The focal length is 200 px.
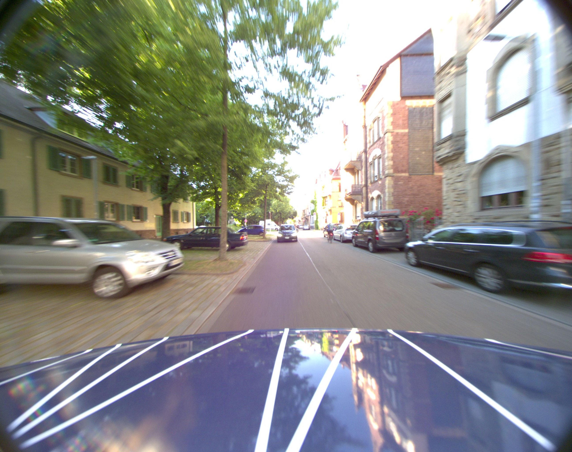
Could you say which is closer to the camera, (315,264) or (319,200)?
(315,264)

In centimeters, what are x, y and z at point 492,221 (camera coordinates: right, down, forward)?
(813, -26, 797)

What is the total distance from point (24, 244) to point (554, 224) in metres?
13.5

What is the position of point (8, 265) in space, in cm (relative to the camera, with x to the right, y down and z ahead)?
(-535, 71, 386)

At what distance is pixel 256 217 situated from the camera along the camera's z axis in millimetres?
58806

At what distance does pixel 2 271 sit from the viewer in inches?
152

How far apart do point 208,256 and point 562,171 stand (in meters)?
13.3

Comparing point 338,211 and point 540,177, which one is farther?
point 338,211

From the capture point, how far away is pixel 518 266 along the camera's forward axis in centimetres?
375

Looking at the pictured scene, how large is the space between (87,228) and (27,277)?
129 cm

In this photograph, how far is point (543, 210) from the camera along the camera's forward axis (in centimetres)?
635

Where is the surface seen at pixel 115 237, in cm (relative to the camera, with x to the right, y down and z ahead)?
(-420, 22, 493)

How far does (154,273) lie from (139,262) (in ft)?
1.29

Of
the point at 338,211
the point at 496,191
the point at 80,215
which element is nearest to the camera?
the point at 496,191

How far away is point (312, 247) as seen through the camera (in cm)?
1439

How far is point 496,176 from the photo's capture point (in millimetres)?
7986

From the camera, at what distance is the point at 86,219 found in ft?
44.0

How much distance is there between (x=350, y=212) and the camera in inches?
1050

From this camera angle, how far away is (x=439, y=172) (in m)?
16.0

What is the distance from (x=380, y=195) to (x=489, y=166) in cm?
942

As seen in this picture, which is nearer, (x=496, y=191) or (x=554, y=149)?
(x=554, y=149)

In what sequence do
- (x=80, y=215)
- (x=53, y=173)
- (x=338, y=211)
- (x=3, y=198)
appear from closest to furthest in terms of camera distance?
(x=3, y=198)
(x=53, y=173)
(x=80, y=215)
(x=338, y=211)

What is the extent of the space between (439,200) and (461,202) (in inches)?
311
